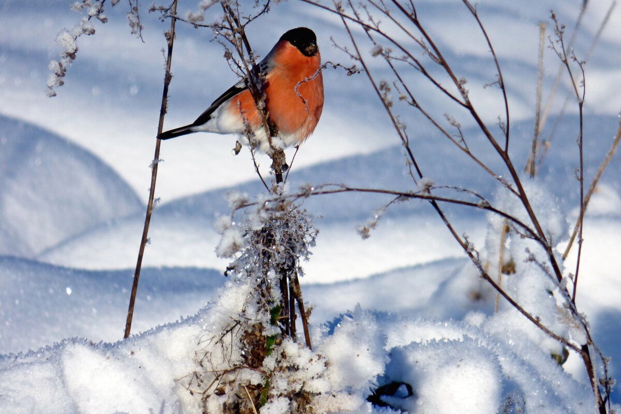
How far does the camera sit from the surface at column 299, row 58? 60.7 cm
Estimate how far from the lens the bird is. 58.1 cm
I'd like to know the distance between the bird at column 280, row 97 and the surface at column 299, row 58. 4.4 cm
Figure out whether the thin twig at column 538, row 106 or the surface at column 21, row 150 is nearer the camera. the thin twig at column 538, row 106
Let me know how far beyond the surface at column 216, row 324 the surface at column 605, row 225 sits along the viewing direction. 39.4 cm
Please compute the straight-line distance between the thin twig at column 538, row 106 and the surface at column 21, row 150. 59.9 cm
